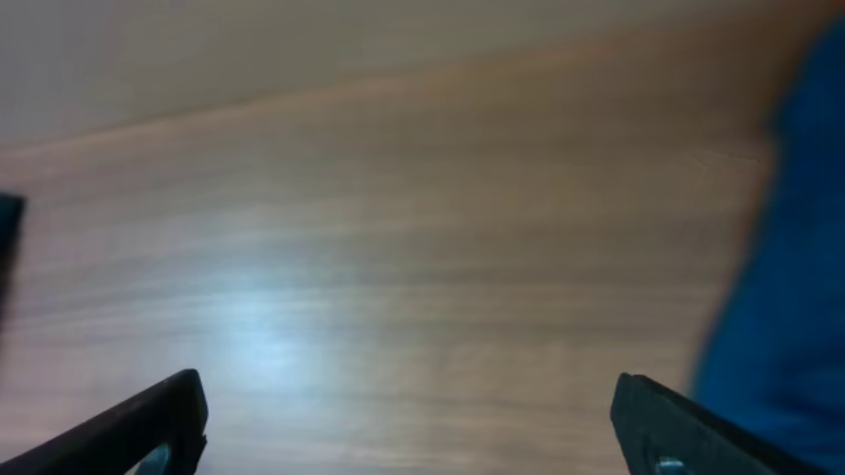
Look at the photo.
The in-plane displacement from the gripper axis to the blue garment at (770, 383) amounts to 23.5 cm right and 13.6 cm down.
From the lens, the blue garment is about 28.3 cm away.
